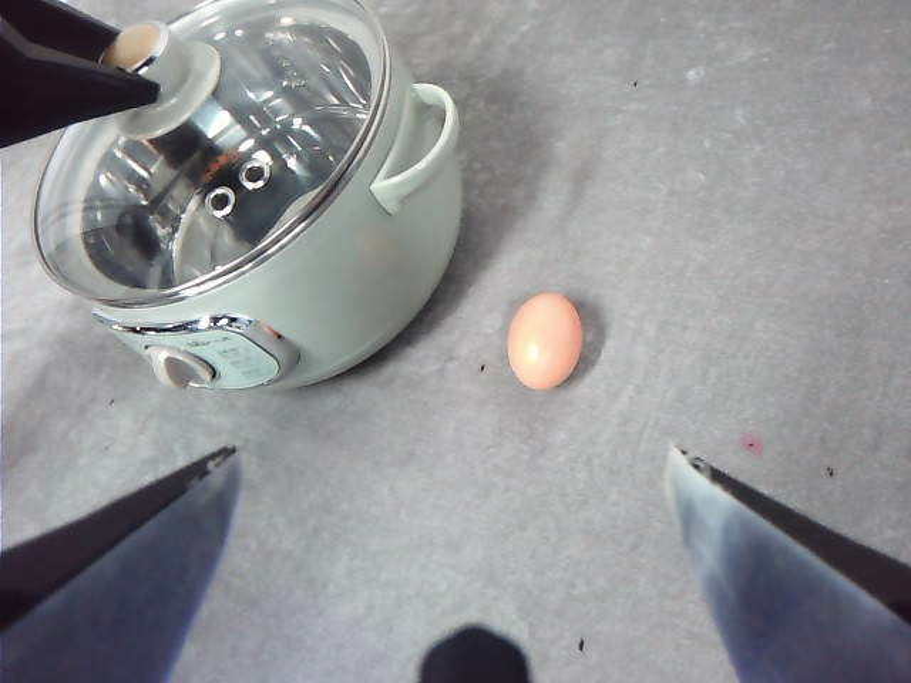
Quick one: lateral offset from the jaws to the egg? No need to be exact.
4 centimetres to the right
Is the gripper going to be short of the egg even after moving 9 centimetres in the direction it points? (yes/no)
Yes
